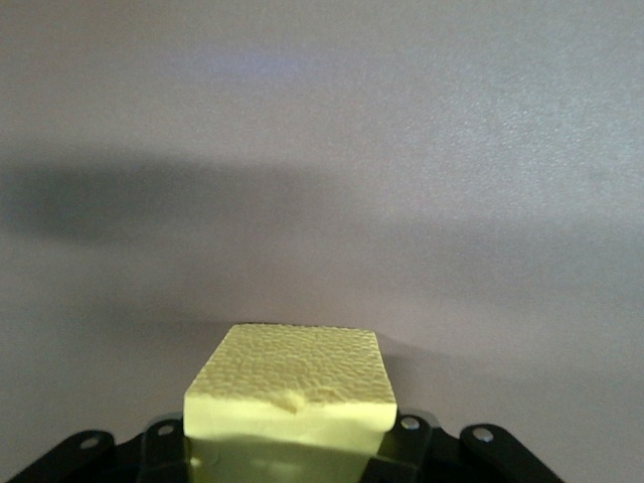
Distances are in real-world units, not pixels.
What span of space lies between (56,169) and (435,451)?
0.17m

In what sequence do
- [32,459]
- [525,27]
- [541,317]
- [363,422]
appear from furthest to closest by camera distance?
[32,459] → [541,317] → [525,27] → [363,422]

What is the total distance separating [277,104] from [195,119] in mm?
31

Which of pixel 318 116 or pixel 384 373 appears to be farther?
pixel 318 116

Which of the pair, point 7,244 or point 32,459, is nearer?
point 7,244

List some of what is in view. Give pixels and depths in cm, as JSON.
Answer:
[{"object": "yellow cube", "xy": [291, 388], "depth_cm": 10.7}]

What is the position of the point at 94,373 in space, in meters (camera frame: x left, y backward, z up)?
(0.102, -0.170, -0.058)

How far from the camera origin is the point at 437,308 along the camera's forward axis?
0.512 feet

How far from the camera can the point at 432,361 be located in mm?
161

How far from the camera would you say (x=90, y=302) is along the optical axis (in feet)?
0.53

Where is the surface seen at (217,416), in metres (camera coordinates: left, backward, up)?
(0.028, -0.101, -0.045)

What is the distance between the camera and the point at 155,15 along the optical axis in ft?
0.45

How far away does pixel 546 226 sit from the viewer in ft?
0.49

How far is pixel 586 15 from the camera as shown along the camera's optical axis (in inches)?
5.24

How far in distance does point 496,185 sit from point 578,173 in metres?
0.03

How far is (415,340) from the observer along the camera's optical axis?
0.524 ft

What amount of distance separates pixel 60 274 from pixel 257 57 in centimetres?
11.9

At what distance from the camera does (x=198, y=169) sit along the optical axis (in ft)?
0.49
